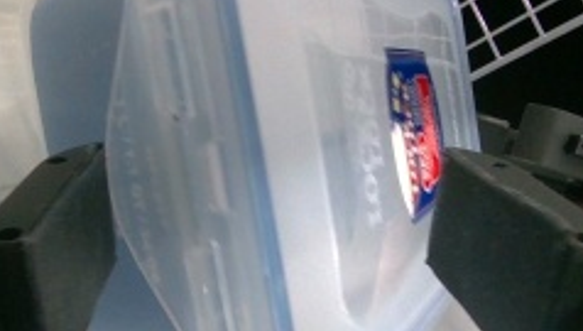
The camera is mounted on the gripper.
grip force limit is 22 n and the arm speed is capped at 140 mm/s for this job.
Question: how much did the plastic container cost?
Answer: i can't tell its price from a photo.

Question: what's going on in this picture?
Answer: a clear plastic container with a blue seal and a small sticker is between two dark gripper jaws, with part of a white wire rack behind it.

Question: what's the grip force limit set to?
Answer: 22 n

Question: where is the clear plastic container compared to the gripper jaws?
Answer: it's between the two jaws.

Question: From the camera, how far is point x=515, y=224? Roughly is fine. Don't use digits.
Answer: Eighty-four millimetres.

